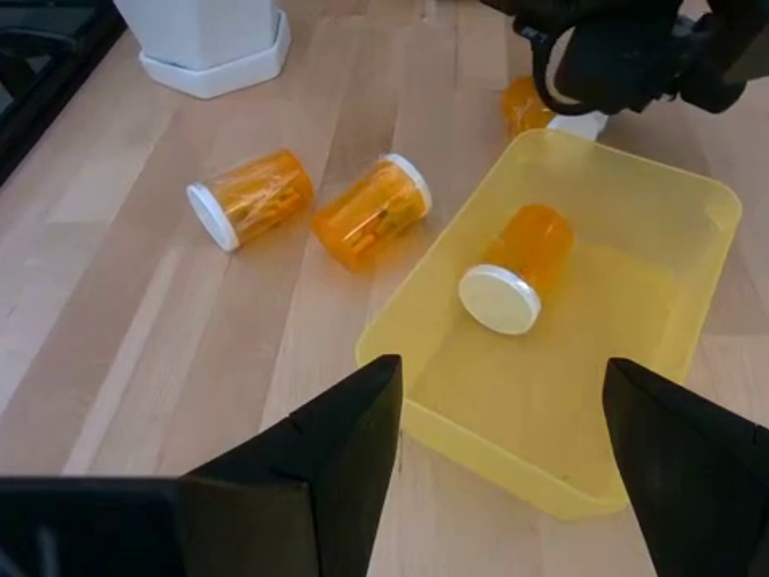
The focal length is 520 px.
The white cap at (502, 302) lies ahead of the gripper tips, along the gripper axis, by 16 cm.
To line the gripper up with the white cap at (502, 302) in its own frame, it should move 1 cm right and 4 cm down.
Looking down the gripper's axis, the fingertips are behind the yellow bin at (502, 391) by 15 cm.
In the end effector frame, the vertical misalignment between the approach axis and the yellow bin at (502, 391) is 9 cm down.
